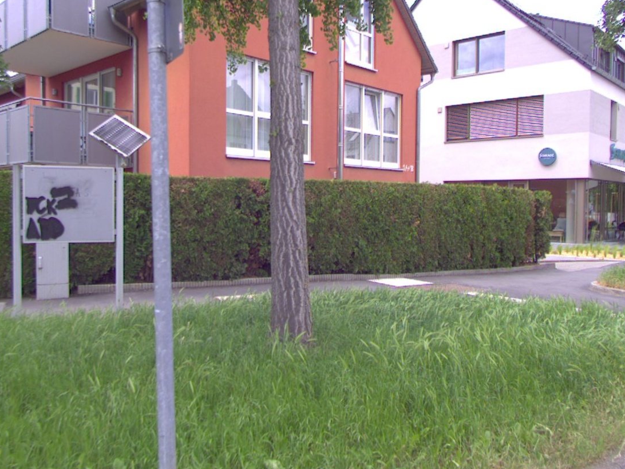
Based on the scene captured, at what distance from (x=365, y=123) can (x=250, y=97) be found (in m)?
4.37

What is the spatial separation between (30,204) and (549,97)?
23517 millimetres

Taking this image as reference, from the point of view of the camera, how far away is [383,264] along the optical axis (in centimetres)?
1135

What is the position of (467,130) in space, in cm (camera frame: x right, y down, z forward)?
(728, -473, 2738)

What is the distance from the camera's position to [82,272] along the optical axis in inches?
349

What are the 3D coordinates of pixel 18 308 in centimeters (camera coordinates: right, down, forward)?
(-419, 102, 782)

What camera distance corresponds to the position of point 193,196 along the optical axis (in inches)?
373

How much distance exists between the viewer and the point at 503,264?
13.4 metres

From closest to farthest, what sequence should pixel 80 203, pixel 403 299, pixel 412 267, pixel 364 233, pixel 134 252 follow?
pixel 80 203 → pixel 403 299 → pixel 134 252 → pixel 364 233 → pixel 412 267

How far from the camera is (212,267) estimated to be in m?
9.71

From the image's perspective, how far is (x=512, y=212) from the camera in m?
13.2

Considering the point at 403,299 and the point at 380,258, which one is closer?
the point at 403,299

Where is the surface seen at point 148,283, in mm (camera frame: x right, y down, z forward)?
(-2722, 776, 9250)

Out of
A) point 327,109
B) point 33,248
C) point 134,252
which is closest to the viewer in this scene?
point 33,248

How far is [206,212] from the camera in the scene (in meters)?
9.54

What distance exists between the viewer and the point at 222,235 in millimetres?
9695

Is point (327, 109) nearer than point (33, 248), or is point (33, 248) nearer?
point (33, 248)

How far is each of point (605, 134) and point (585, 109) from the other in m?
1.98

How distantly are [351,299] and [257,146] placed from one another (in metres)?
7.23

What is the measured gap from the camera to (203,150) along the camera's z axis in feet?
38.9

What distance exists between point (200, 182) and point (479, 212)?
6191 millimetres

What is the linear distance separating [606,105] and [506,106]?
389 centimetres

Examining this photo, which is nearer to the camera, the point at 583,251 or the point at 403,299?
the point at 403,299
